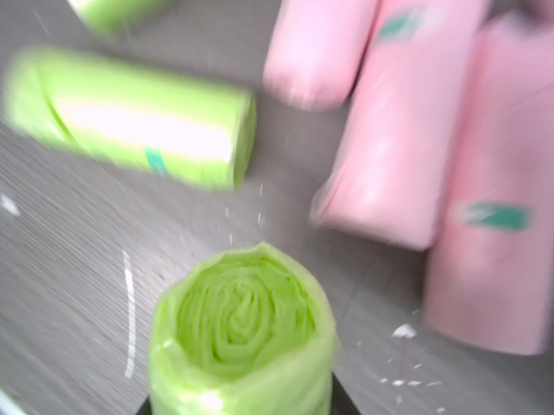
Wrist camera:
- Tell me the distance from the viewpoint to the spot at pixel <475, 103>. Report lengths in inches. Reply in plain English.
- Relative to the camera, the spot at pixel <475, 103> sits at a depth of 5.7 inches.
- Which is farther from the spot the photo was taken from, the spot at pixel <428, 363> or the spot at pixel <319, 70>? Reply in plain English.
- Between the spot at pixel <428, 363> and the spot at pixel <319, 70>, the more distant from the lens is the spot at pixel <428, 363>.
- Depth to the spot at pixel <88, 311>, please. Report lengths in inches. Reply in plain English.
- Looking through the camera, the spot at pixel <88, 311> is about 7.4 inches away.
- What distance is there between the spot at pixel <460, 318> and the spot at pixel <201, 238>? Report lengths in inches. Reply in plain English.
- The spot at pixel <460, 318> and the spot at pixel <201, 238> sit about 5.7 inches from each other.
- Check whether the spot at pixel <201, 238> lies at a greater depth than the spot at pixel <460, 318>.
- yes
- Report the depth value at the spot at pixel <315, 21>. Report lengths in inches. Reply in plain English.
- The distance between the lens and the spot at pixel <315, 21> is 5.7 inches.
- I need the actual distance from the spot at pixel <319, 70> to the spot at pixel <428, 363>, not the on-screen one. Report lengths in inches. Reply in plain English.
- Measured in 3D, the distance from the spot at pixel <319, 70> to the spot at pixel <428, 363> is 6.5 inches.
